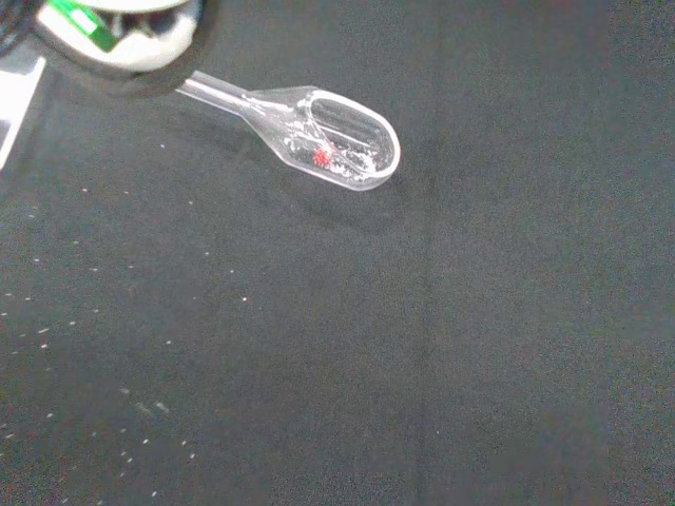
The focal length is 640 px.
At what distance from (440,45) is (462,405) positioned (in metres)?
0.196

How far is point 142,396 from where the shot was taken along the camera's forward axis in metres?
0.237

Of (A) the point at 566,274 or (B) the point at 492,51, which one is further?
(B) the point at 492,51

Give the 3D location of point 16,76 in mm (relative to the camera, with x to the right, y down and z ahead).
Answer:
(-144, -79, 288)

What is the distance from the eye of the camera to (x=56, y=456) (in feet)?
0.732

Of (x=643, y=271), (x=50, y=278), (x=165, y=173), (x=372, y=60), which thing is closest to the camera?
(x=50, y=278)

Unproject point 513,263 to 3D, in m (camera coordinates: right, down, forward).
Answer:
(0.079, 0.004, 0.296)

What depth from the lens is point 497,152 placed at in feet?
1.063

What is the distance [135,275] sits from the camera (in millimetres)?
258

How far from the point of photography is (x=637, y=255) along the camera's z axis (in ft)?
1.023

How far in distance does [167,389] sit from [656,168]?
26.8 cm

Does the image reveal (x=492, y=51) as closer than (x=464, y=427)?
No

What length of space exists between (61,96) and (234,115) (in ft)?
0.249

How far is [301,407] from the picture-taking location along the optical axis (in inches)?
9.72

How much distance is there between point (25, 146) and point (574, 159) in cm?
25.9

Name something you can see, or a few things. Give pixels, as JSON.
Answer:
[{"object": "clear glass scoop", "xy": [328, 138]}]

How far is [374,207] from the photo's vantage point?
0.295 meters

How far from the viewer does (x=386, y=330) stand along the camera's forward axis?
26.8cm
